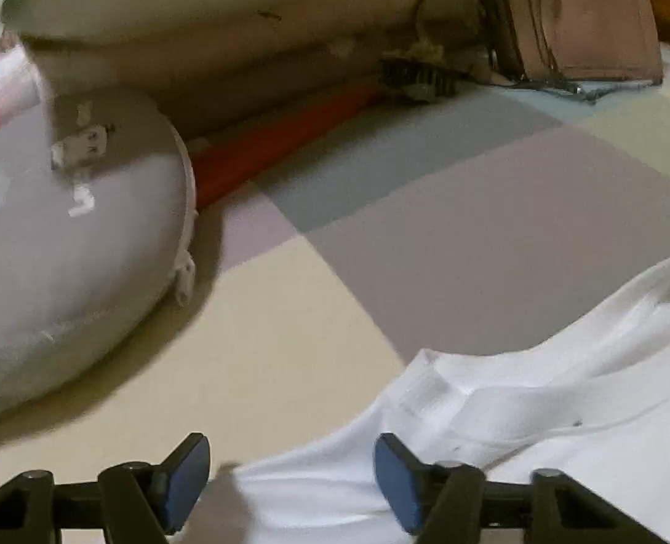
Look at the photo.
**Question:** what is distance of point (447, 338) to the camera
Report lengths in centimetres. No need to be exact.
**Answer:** 19 centimetres

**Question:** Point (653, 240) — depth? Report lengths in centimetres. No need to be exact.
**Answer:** 21 centimetres

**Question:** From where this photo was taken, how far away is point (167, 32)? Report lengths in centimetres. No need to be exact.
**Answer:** 34 centimetres

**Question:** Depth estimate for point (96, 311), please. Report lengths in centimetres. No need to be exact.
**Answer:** 20 centimetres

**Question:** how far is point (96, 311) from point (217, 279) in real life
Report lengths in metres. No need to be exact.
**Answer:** 0.08 metres

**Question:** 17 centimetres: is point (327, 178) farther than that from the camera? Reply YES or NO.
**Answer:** YES

